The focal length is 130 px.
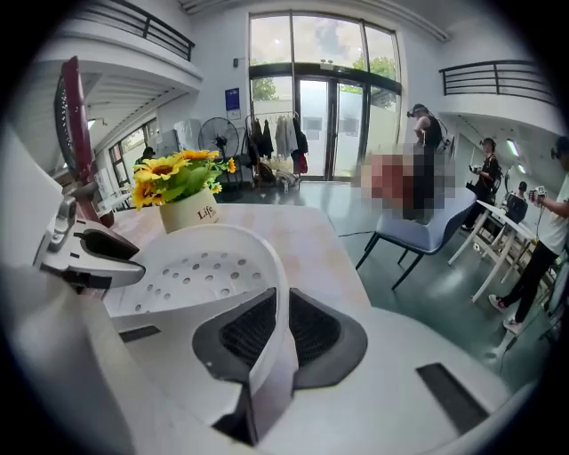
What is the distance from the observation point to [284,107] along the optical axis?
2.259 meters

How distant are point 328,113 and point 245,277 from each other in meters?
3.362

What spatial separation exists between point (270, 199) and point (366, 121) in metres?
2.781

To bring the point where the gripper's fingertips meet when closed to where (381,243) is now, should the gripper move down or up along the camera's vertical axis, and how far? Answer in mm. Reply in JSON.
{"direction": "down", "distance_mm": 133}

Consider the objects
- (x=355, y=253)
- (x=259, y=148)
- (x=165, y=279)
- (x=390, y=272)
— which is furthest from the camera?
(x=259, y=148)

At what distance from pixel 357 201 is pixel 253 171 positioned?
2.135 metres

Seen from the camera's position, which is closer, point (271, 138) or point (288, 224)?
point (288, 224)

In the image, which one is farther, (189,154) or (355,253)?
(355,253)

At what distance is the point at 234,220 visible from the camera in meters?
0.277

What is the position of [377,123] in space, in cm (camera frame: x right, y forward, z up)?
(212.6, 226.9, 231.0)

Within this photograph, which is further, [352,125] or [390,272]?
[352,125]

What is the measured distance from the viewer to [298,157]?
7.914ft

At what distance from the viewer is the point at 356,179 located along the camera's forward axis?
302.2cm

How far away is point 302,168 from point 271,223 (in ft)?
8.552

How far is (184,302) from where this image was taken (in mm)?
124

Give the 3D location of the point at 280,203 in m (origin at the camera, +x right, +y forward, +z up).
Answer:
(-0.065, 2.176, 0.356)

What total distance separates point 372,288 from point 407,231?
47.3 cm

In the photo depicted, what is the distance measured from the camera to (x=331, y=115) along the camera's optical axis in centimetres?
230.3

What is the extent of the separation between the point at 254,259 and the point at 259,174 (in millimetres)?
2612

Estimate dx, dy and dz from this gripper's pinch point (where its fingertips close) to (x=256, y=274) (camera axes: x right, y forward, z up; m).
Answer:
(-0.024, 0.034, -0.001)

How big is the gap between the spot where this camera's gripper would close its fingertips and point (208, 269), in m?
0.097

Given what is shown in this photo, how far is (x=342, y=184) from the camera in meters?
2.942

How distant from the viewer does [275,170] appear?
2596mm

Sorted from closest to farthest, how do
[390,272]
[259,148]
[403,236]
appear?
[403,236]
[390,272]
[259,148]

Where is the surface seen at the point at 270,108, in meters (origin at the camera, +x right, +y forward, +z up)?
(-0.285, 2.267, 2.407)

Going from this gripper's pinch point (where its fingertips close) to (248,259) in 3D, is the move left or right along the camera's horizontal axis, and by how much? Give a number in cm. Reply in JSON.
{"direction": "left", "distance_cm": 3.5}

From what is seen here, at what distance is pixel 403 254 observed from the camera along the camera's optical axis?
3.111 ft
